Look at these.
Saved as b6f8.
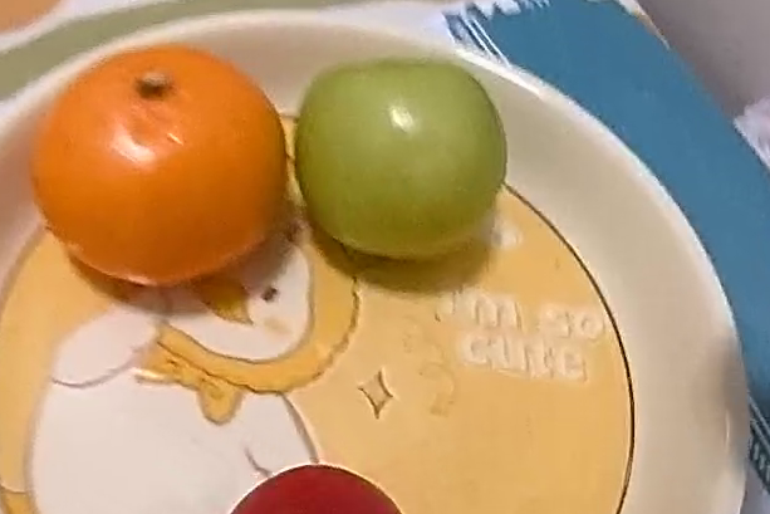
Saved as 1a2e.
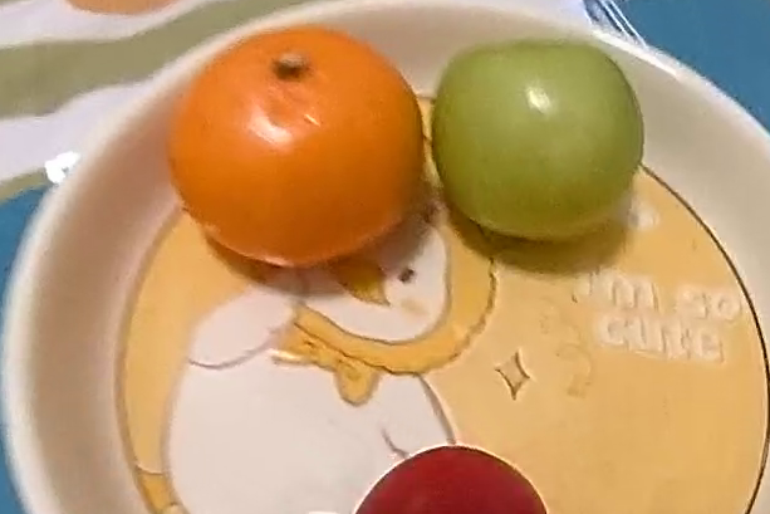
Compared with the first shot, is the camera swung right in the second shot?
no
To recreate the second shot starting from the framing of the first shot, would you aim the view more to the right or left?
left
